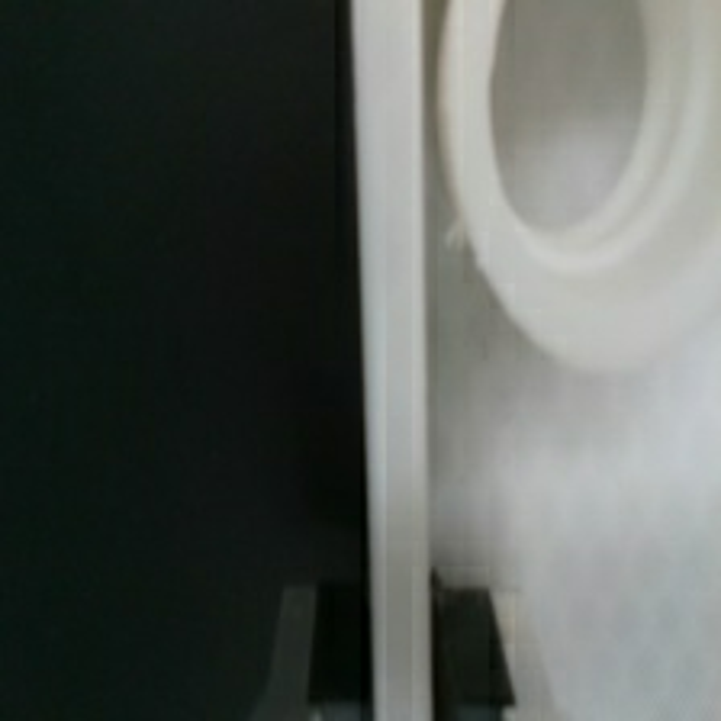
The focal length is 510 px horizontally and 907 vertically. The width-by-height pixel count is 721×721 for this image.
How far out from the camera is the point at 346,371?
0.275ft

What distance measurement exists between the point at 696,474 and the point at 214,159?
3.22 inches

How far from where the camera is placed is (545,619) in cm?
8.7

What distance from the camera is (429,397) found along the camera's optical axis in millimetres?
83

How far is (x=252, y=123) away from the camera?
0.262ft

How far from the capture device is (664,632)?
0.085m

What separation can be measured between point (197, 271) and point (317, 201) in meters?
0.021

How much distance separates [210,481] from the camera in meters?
0.089

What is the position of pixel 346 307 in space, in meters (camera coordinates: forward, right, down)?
(0.082, -0.003, -0.004)

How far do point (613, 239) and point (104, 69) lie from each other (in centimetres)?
7.6

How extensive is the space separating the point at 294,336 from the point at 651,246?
0.052m

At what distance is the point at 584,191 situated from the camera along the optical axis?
7.4cm

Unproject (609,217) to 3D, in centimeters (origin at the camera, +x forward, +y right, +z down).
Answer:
(6.5, 3.1, -1.0)

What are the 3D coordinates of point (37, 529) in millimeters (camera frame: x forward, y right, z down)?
(93, -60, 18)

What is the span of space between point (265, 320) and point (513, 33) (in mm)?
45

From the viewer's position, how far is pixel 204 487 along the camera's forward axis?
0.089 m

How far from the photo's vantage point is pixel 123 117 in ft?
0.267

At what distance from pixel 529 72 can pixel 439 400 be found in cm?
3.1
